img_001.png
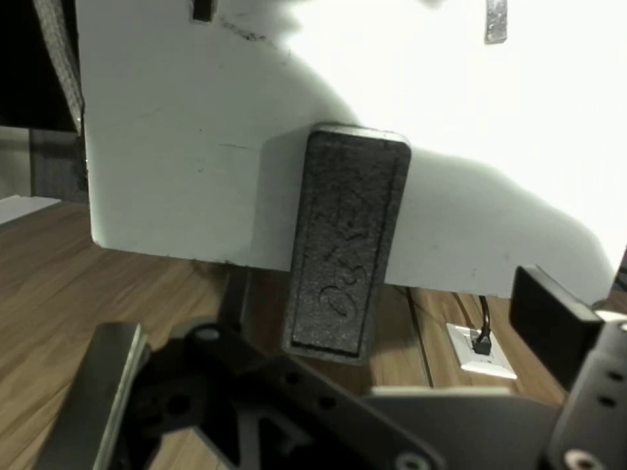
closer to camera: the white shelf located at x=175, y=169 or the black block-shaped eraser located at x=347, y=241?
Pretty sure it's the black block-shaped eraser.

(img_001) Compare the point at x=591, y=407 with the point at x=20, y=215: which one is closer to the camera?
The point at x=591, y=407, I think.

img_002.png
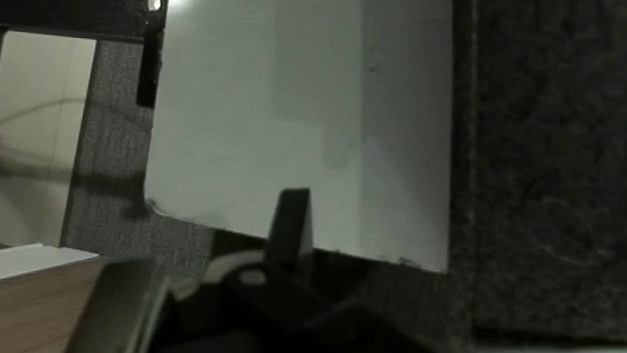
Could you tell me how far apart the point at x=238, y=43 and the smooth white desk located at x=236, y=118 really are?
roughly 2.4 cm

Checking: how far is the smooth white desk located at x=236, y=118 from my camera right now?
Somewhere near 20.9 cm.

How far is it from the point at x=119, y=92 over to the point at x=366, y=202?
About 118.0 cm, straight-line.

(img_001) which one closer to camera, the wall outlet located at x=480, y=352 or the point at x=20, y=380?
The point at x=20, y=380 is closer.

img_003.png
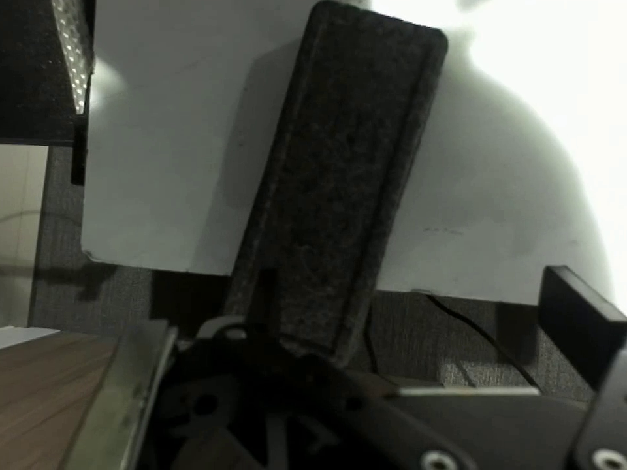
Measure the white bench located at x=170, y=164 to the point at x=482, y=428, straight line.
~17.1 cm

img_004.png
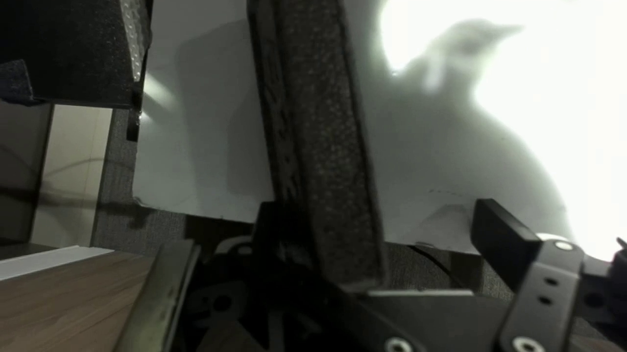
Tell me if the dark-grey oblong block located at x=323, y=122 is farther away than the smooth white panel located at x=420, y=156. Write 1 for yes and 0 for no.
0

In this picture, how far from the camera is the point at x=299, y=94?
Around 12.8 cm.

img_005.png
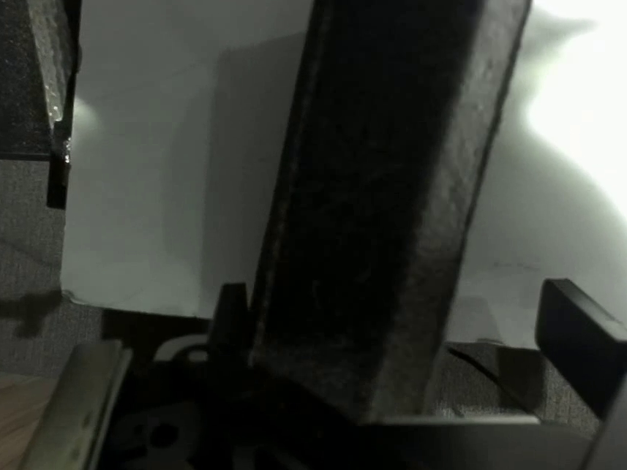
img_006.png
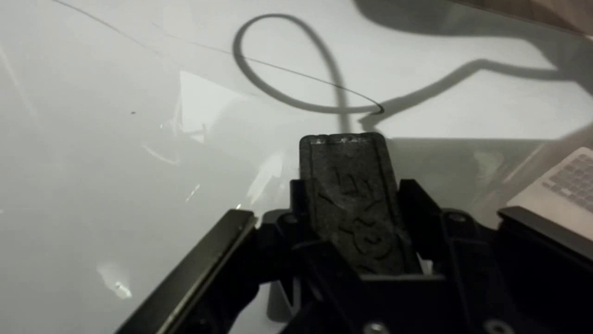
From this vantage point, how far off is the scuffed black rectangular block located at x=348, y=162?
That's 16.4 cm.

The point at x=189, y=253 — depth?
Around 10.3 cm.

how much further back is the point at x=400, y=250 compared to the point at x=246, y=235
Estimated 2.4 cm.

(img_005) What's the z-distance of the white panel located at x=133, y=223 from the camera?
Depth: 19.1 cm.

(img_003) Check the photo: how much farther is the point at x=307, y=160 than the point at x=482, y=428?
by 9.0 cm

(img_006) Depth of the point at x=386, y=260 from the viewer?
Its depth is about 13.4 cm.

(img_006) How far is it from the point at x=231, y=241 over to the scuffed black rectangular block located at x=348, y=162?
Somewhere around 7.7 cm.

